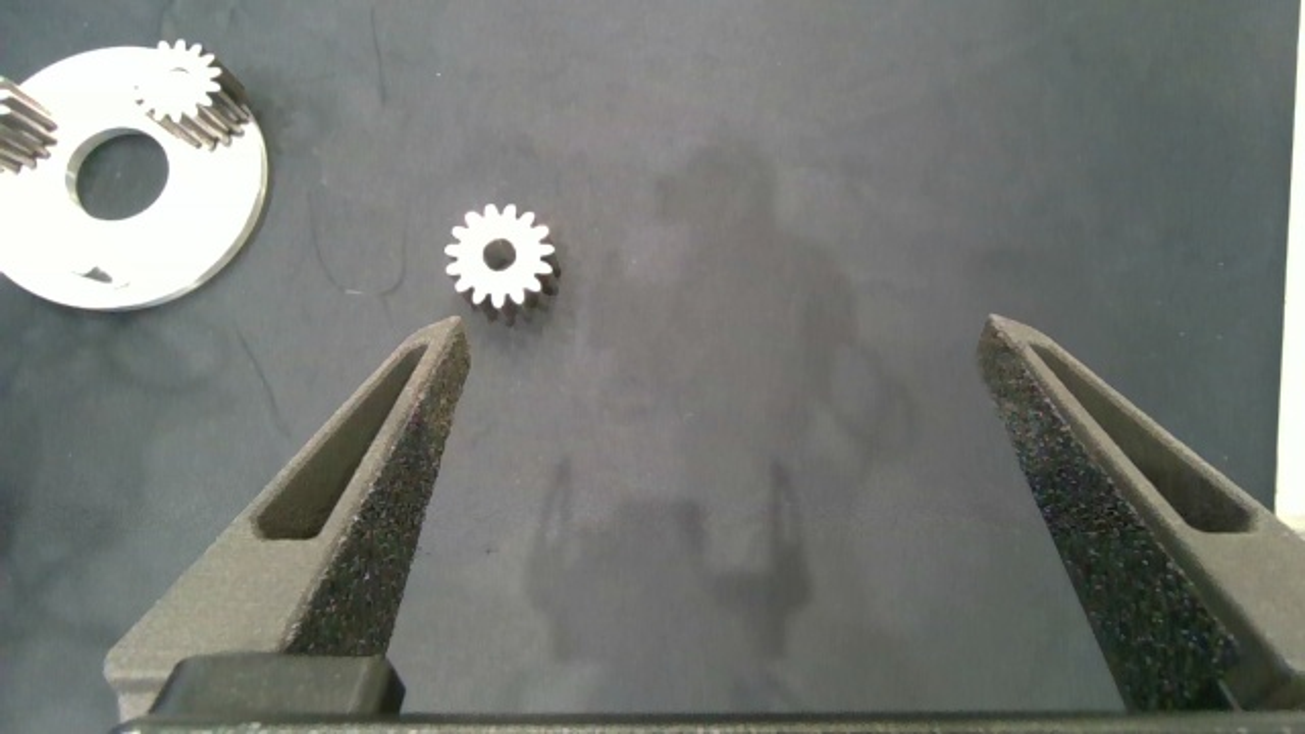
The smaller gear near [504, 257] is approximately 0.05 meters in width.
